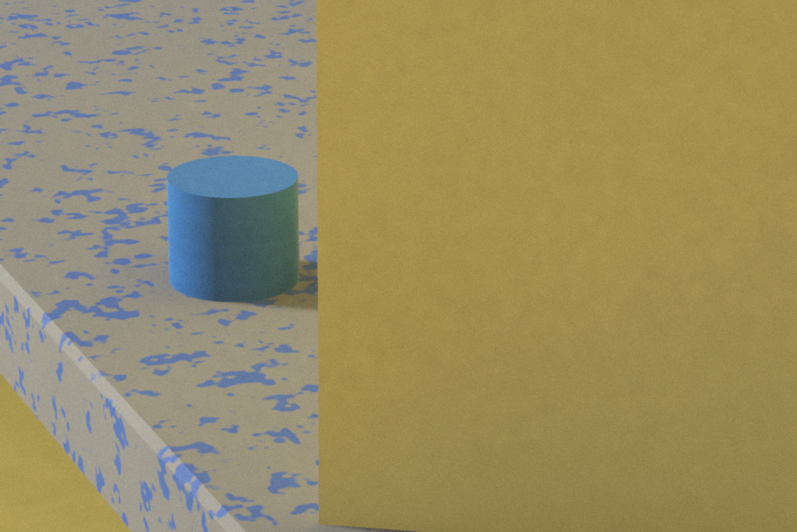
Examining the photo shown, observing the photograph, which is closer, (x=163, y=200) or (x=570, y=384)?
(x=570, y=384)

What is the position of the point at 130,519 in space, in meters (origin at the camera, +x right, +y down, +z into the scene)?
(-0.058, 0.055, 0.572)

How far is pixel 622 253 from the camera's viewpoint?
1.592ft

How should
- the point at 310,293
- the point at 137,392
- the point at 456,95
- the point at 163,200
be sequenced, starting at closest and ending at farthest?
1. the point at 456,95
2. the point at 137,392
3. the point at 310,293
4. the point at 163,200

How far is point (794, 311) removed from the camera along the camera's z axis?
48.4 centimetres

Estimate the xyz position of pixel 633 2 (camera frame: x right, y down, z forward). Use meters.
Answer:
(0.042, -0.047, 0.468)

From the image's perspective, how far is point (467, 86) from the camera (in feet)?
1.570

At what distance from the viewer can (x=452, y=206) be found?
48.7cm

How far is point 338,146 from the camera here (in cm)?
48.6

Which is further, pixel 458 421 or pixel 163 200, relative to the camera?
pixel 163 200

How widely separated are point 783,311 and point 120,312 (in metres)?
0.191

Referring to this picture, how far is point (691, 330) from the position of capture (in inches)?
19.22

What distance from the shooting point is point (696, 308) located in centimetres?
48.7

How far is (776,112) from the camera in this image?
0.471 meters

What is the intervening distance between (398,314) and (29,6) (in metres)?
0.409

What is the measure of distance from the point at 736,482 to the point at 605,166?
6.7cm
